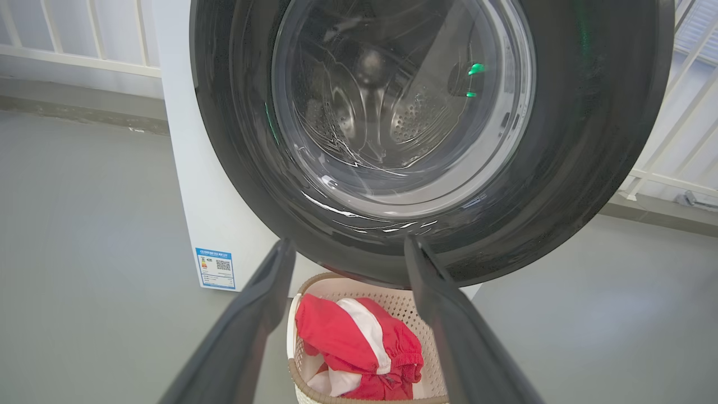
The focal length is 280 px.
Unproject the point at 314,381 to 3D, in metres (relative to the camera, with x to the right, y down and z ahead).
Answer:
(-0.065, 0.280, 0.409)

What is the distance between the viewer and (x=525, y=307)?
683 mm

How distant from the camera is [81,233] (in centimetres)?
60.6

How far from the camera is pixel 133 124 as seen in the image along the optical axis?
970 mm

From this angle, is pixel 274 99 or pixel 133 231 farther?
pixel 133 231

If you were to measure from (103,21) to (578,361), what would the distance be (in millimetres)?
1680

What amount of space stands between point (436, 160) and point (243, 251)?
14.66 inches

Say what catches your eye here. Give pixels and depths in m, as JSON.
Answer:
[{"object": "door", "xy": [393, 111], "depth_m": 0.393}, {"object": "clothes", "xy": [359, 347], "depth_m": 0.377}]

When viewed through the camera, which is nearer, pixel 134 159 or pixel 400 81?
pixel 400 81

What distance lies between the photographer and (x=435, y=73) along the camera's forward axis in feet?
1.178

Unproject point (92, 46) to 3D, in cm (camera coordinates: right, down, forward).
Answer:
(-95.2, -53.5, 92.4)

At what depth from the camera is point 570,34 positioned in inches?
10.74

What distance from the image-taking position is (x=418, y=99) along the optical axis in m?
0.379

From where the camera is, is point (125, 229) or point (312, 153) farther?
point (125, 229)

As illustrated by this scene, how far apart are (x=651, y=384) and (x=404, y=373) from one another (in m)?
0.594

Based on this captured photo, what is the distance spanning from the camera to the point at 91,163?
82.1 centimetres

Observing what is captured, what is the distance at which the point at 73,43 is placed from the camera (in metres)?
0.917

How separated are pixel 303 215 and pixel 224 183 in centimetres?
13.3
